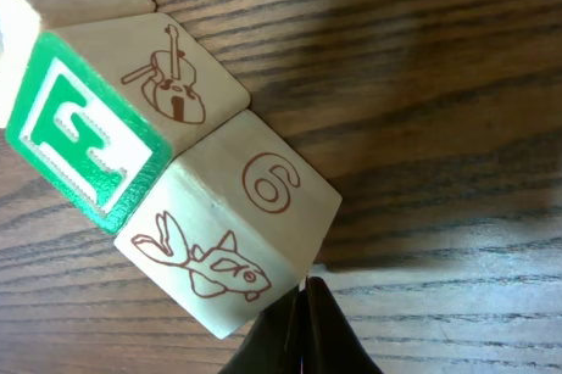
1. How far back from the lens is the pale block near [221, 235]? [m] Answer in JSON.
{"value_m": 0.067}
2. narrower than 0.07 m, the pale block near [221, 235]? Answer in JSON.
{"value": true}
